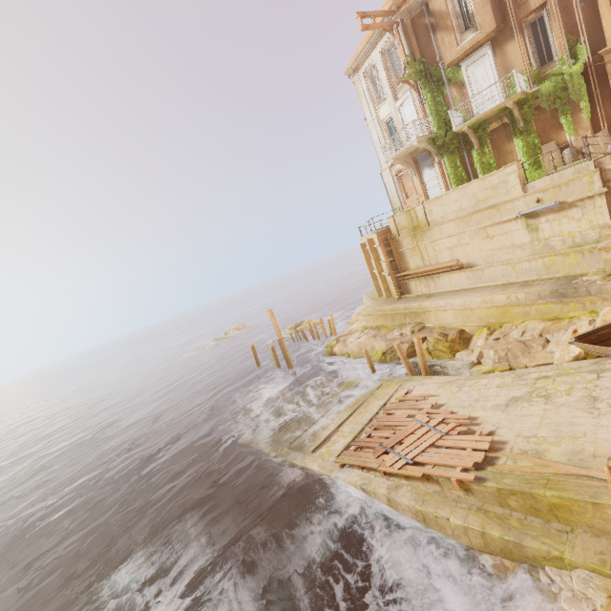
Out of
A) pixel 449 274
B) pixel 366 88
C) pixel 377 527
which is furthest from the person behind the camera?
pixel 366 88

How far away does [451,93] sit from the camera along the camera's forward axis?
19.6 meters

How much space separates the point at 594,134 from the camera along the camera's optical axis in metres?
15.9

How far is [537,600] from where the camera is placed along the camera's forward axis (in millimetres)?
6012

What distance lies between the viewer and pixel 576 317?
487 inches

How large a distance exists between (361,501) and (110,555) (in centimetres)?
1146

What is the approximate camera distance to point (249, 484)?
14281mm

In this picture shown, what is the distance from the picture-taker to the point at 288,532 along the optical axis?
34.9ft

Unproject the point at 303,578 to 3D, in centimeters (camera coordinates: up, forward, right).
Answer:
(-789, 884, -7)

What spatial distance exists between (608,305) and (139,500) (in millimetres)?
23500

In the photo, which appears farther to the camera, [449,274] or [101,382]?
[101,382]

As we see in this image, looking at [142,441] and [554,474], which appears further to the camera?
[142,441]

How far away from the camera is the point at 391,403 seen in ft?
45.7

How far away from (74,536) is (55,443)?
80.1ft

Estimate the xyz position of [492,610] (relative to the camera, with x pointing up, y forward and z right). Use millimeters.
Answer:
(-6377, 6387, 3902)

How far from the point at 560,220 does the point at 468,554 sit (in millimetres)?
13712

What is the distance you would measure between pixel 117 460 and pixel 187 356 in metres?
37.1

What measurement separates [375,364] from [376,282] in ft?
31.5

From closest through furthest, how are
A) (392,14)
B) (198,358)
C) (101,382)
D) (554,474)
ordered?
(554,474), (392,14), (198,358), (101,382)

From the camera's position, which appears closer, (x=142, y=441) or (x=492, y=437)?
(x=492, y=437)

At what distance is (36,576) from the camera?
13.6m

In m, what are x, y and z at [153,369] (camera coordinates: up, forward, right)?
(-12.37, 58.62, -29.22)

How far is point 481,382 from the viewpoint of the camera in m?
12.2
